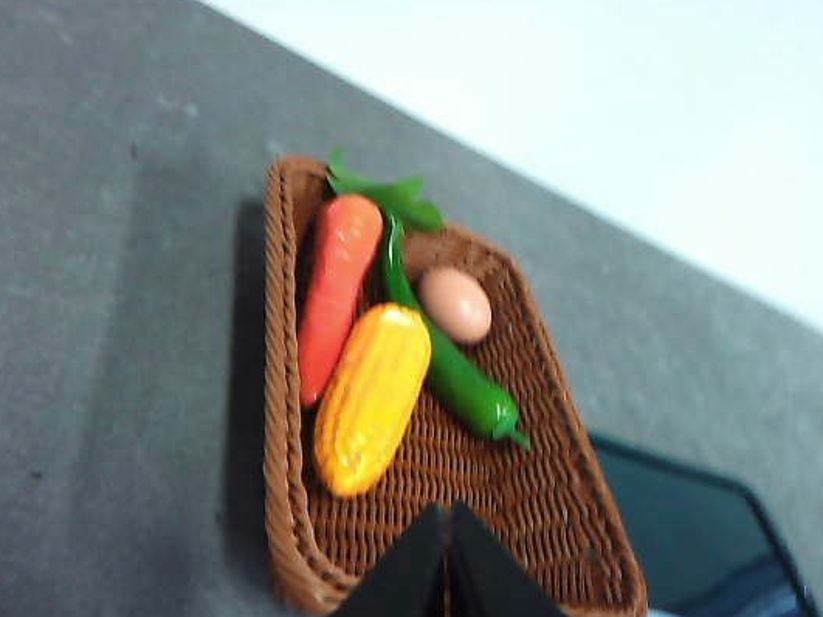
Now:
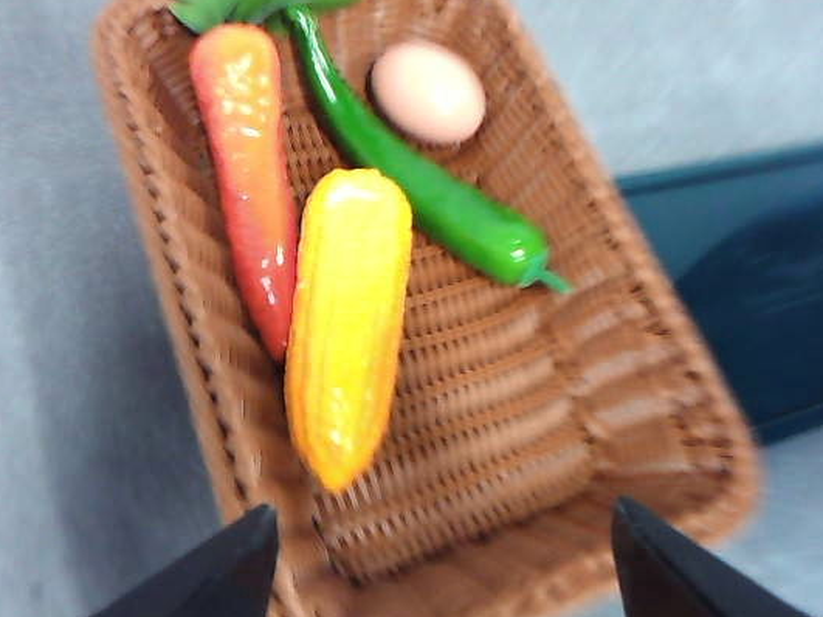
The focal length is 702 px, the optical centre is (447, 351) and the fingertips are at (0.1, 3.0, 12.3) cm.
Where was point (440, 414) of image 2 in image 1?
[408, 501]
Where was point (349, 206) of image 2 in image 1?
[395, 324]
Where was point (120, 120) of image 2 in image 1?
[277, 209]
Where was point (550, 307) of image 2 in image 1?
[505, 466]
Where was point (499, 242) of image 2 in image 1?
[485, 397]
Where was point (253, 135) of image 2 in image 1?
[349, 262]
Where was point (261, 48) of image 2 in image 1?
[376, 219]
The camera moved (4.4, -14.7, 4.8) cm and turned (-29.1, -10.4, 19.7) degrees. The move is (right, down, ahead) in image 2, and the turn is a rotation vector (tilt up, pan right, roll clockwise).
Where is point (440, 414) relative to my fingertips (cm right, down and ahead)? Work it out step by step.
Match in image 1: (408, 501)
Lens distortion: small
Corrected for the turn = (408, 501) rotated by (29.1, 10.4, -19.7) degrees = (528, 123)
Disparity in y = 123 - 414 = -291 px
Pixels from centre = 123 - 351 = -228 px
Depth = (focal length * move down - pixels from centre * move ahead) / disparity = (702 * (-14.7) - (-228) * 4.8) / (-291) = (-10319.4 - (-1094.4)) / (-291) = -9225 / (-291) = 31.7 cm
Right of the camera = (x - centre x) * depth / focal length = (440 - 447) * 31.7 / 702 = -0.3 cm
Down from the camera = (y - centre y) * depth / focal length = (414 - 351) * 31.7 / 702 = 2.8 cm
Offset = (right, down, depth) - fingertips = (-0.3, 2.8, 31.7) - (0.1, 3.0, 12.3) = (-0.4, -0.2, 19.4) cm
Would the fingertips close on that exact spot? no
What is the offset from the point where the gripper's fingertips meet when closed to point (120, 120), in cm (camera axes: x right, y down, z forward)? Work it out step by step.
Match in image 1: (277, 209)
Lens distortion: small
Corrected for the turn = (277, 209) rotated by (29.1, 10.4, -19.7) degrees = (267, -158)
Disparity in y = -158 - 120 = -278 px
Pixels from centre = -158 - 351 = -509 px
Depth = (focal length * move down - pixels from centre * move ahead) / disparity = (702 * (-14.7) - (-509) * 4.8) / (-278) = (-10319.4 - (-2443.2)) / (-278) = -7876.2 / (-278) = 28.3 cm
Right of the camera = (x - centre x) * depth / focal length = (120 - 447) * 28.3 / 702 = -13.2 cm
Down from the camera = (y - centre y) * depth / focal length = (120 - 351) * 28.3 / 702 = -9.3 cm
Offset = (right, down, depth) - fingertips = (-13.2, -9.3, 28.3) - (0.1, 3.0, 12.3) = (-13.3, -12.3, 16.0) cm
Would the fingertips close on that exact spot? no
